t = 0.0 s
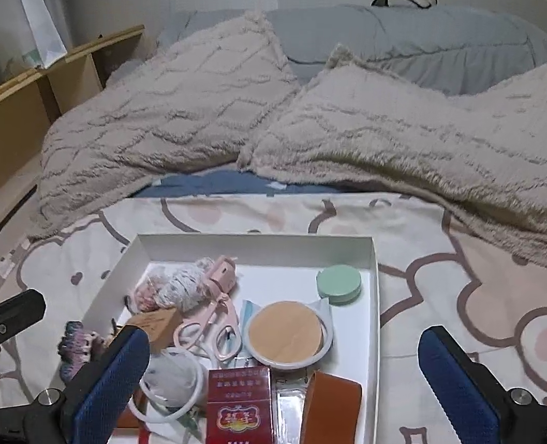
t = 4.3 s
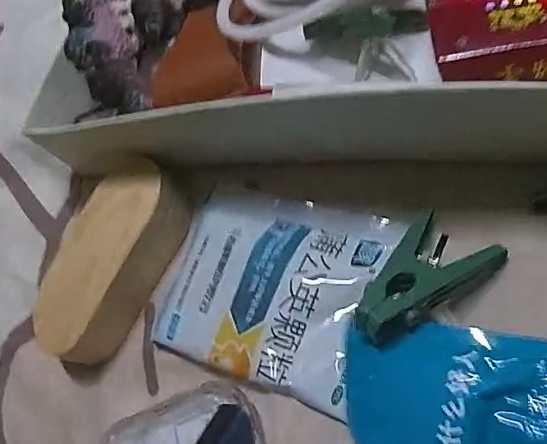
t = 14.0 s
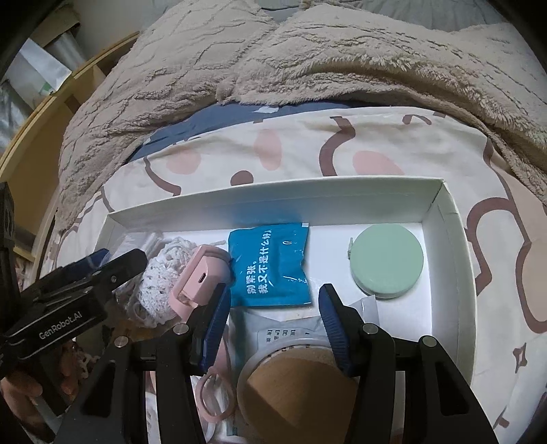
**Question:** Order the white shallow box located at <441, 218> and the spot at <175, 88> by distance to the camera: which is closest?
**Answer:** The white shallow box located at <441, 218>

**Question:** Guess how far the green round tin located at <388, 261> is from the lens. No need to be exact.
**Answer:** 0.12 m

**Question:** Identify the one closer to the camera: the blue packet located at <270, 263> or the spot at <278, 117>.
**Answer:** The blue packet located at <270, 263>

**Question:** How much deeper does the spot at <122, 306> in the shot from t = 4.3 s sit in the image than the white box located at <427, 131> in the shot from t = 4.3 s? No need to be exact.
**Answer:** 0.05 m

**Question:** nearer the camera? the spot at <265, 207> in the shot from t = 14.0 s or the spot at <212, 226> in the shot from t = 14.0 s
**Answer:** The spot at <265, 207> in the shot from t = 14.0 s

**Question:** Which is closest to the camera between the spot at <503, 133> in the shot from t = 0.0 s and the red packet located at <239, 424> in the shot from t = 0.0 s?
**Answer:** The red packet located at <239, 424> in the shot from t = 0.0 s

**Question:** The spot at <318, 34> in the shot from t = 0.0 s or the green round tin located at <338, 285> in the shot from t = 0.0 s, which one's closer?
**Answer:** The green round tin located at <338, 285> in the shot from t = 0.0 s

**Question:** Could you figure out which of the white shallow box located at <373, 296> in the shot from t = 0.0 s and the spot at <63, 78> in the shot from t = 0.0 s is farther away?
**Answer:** The spot at <63, 78> in the shot from t = 0.0 s

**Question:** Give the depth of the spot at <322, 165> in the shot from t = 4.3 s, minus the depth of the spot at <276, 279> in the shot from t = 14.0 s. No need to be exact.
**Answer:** 0.06 m

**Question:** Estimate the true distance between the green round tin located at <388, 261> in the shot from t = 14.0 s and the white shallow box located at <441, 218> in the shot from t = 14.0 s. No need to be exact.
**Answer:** 0.04 m

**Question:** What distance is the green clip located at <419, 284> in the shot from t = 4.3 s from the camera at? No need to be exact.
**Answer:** 0.13 m

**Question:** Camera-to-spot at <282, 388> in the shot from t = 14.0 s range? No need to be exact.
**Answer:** 0.08 m

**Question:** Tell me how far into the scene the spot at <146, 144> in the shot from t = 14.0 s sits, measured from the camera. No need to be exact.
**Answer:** 0.31 m

